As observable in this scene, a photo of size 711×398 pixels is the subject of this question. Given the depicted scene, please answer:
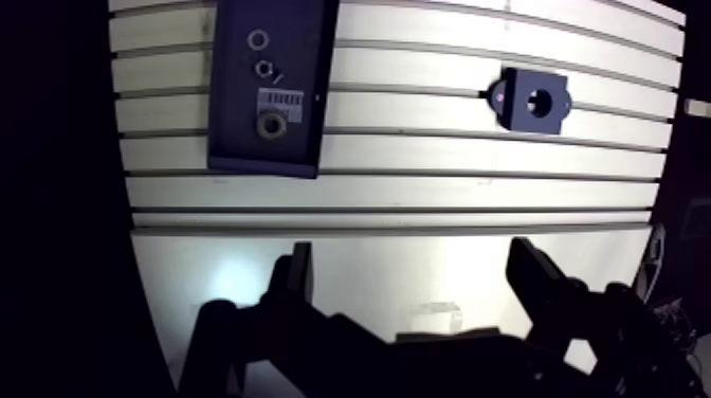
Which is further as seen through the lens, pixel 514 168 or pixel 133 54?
pixel 514 168

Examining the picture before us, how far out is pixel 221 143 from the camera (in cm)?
44.9

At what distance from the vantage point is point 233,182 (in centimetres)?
47.7

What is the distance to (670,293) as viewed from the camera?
73.26 inches

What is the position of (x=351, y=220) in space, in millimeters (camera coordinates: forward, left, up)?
(506, -15, -22)

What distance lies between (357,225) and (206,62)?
0.268m

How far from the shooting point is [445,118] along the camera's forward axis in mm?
459

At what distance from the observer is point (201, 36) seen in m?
0.405

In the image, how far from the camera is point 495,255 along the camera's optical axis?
531 mm

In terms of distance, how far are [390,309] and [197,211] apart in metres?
0.295

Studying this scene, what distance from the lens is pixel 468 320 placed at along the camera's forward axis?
57.4 cm

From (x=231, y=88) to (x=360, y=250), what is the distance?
9.95 inches

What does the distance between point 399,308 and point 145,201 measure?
373 millimetres

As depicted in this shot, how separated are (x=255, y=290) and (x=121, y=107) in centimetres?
29.3

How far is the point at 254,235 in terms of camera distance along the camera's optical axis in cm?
49.5

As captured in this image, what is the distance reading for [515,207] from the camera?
514 millimetres

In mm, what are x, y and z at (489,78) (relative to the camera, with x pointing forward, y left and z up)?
(441, -176, 147)

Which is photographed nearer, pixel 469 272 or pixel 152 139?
pixel 152 139

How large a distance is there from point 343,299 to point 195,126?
0.297 m

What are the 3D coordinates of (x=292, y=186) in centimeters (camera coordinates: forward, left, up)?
(48.3, 5.7, 1.9)

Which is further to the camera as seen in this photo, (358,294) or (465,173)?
(358,294)
